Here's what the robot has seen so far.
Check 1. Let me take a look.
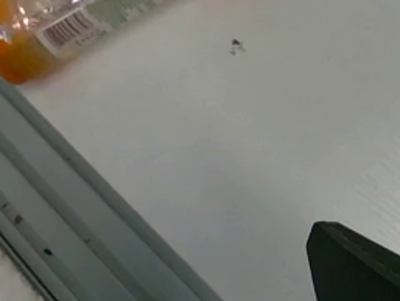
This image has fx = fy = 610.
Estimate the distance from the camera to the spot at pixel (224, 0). 38.1 cm.
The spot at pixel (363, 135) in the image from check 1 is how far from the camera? 34.5 cm.
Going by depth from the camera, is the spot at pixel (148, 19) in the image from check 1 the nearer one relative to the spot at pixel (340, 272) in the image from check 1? No.
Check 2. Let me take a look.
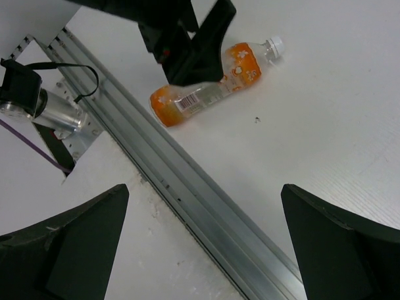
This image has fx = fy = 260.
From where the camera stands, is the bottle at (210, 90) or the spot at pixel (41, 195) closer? The bottle at (210, 90).
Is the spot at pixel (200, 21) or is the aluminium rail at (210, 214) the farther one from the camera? The spot at pixel (200, 21).
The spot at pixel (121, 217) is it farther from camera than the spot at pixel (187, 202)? No.
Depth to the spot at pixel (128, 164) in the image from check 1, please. 38.1 cm.
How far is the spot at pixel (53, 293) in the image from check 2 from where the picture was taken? 8.0 cm.
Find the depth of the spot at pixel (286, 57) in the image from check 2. 40.3 cm.
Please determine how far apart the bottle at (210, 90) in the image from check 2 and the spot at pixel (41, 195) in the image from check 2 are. 41.6 cm.
